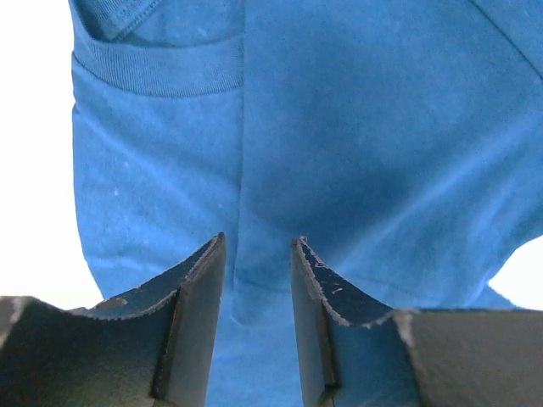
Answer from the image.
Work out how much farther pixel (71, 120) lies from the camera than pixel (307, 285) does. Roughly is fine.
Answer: 0.08 meters
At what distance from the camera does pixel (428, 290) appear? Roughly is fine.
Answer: 0.20 meters
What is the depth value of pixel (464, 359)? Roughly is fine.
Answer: 0.03 meters
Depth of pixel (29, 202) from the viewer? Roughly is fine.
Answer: 0.19 meters
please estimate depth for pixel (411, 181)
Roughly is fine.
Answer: 0.17 meters
